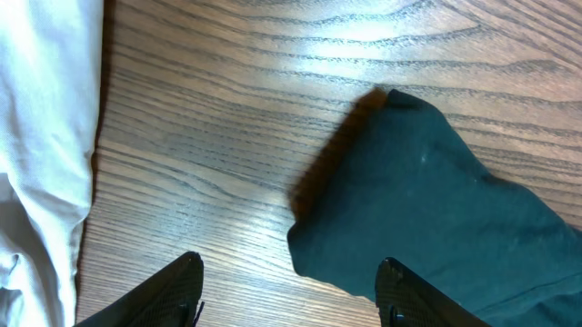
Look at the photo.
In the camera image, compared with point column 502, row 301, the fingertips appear higher.
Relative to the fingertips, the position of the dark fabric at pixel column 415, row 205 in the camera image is higher.
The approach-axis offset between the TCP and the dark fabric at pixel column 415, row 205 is 6 cm.
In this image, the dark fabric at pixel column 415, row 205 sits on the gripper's right.
